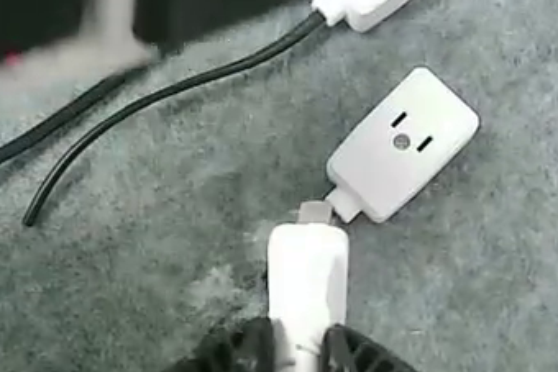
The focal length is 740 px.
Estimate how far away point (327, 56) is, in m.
0.27
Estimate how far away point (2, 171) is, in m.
0.25
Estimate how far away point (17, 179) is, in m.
0.25
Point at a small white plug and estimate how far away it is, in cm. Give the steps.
Location: (307, 249)
Endpoints: (271, 319), (345, 319)
Size in pixels = 345 - 271 = 74 px
Actual size ≈ 1.4 cm
Depth = focal length · actual size / size in pixels = 740 · 1.4 / 74 = 14.0 cm
